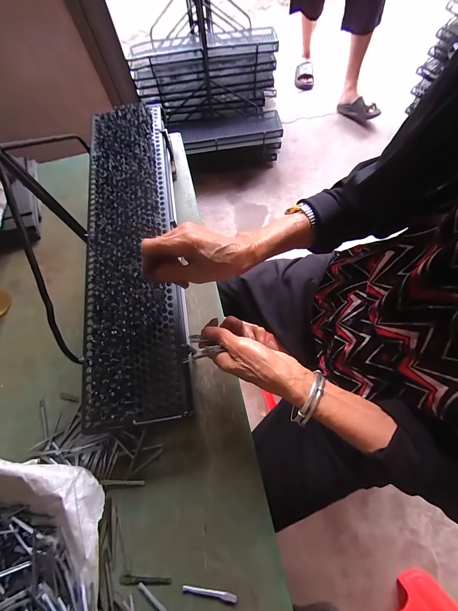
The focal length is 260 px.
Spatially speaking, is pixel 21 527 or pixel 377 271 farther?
pixel 21 527

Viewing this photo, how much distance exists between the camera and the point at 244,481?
0.360 metres

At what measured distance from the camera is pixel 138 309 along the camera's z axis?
1.211 ft

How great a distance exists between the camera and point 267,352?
0.294 meters

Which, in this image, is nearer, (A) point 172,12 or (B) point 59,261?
(B) point 59,261

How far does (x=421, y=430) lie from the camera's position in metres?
0.245

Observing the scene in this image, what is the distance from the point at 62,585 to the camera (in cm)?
32.8

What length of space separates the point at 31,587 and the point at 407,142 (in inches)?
25.31

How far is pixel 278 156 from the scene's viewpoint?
1.320 meters

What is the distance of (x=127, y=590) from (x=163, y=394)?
25.1 centimetres

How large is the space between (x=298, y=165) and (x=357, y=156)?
31.1cm

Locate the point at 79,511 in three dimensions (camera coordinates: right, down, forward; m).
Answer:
(-0.197, 0.270, 0.337)

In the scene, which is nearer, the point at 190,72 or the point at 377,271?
the point at 377,271

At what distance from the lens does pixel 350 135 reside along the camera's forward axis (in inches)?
53.87

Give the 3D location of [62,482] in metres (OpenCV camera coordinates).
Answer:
(-0.221, 0.236, 0.341)

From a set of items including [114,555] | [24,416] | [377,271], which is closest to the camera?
[377,271]

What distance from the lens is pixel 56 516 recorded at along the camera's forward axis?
0.343 metres

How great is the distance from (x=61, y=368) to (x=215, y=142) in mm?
1147

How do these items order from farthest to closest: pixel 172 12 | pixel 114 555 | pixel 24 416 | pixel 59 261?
pixel 172 12
pixel 59 261
pixel 24 416
pixel 114 555

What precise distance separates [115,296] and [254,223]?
3.275 feet

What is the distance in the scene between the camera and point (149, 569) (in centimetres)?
33.6

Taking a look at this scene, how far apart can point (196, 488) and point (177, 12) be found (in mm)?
1637

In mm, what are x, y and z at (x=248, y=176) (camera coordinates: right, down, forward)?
(106, -686, 1366)
